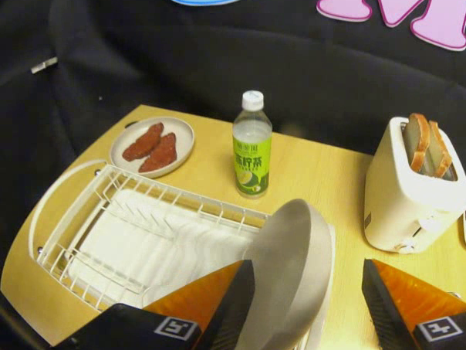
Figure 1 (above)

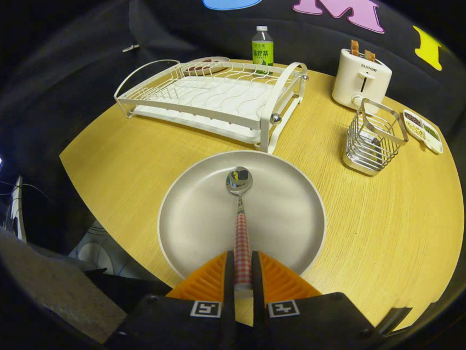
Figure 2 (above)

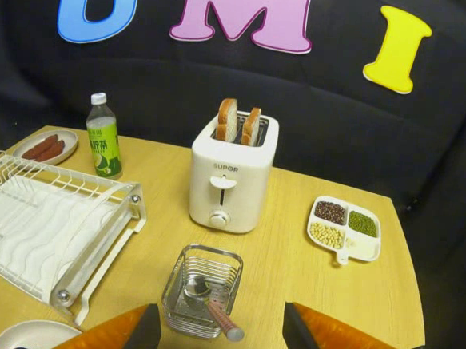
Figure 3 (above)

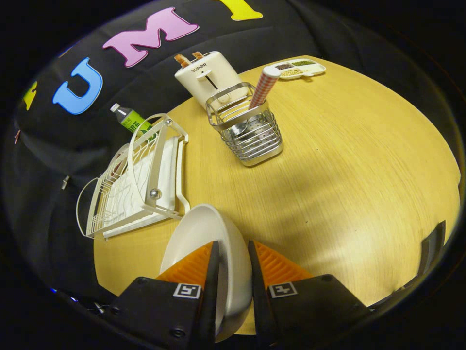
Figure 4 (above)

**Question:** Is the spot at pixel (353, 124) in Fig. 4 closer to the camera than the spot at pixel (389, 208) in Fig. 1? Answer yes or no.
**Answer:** Yes.

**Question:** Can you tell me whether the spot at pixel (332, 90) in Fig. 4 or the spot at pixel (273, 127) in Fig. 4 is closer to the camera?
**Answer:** The spot at pixel (273, 127) in Fig. 4.

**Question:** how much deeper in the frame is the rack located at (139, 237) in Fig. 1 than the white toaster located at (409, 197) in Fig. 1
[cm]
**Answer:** Approximately 15.1 cm.

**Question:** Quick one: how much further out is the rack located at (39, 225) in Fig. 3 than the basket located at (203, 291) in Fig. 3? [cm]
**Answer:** Approximately 8.4 cm.

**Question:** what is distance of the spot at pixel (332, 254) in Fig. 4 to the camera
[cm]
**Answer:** Approximately 11.7 cm.

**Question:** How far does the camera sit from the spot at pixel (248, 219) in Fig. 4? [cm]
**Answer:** Approximately 19.0 cm.

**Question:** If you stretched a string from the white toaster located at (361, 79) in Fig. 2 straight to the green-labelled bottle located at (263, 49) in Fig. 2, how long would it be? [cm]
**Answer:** Approximately 27.2 cm.

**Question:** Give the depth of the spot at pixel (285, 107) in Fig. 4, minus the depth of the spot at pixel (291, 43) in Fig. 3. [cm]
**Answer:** -29.2 cm.

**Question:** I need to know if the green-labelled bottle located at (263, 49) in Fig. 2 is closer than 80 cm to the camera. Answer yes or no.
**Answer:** Yes.

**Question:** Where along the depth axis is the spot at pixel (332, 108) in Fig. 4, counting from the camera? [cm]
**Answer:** Approximately 21.6 cm.

